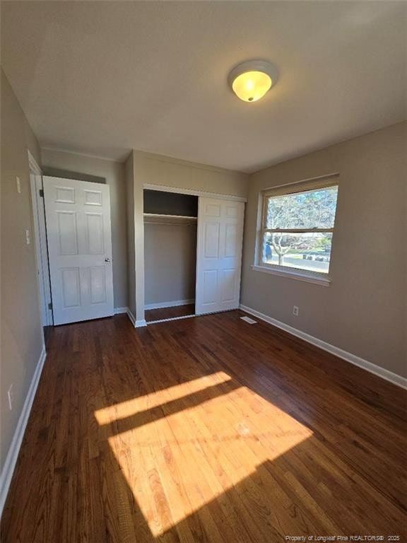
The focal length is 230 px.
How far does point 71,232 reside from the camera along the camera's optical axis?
10.4 feet

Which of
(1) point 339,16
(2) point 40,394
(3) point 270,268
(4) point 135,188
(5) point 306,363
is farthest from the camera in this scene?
(3) point 270,268

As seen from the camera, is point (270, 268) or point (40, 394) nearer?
point (40, 394)

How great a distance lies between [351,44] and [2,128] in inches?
86.0

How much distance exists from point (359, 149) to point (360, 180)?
1.06 feet

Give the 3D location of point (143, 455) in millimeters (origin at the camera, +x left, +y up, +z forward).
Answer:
(375, -1144, 1398)

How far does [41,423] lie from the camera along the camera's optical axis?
5.27 feet

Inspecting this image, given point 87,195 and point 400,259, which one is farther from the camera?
point 87,195

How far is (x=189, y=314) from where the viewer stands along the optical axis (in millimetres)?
3906

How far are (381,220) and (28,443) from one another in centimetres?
340

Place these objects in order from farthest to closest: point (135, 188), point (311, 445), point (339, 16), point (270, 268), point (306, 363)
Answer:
point (270, 268) > point (135, 188) > point (306, 363) > point (311, 445) > point (339, 16)

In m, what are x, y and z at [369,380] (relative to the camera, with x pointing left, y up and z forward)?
(-1.63, -1.06, 2.21)

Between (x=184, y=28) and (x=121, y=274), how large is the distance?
3.17m

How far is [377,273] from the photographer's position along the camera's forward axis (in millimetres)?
2273

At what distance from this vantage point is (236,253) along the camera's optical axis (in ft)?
13.3

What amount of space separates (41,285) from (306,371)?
3.43 metres

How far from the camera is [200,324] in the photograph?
351cm

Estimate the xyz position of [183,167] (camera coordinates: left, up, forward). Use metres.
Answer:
(0.30, 1.52, 3.31)

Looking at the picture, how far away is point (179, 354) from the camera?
262cm

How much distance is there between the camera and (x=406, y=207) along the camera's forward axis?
2.05 meters

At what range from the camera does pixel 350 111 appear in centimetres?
191

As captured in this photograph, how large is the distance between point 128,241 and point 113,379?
212 centimetres

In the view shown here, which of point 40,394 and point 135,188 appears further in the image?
point 135,188
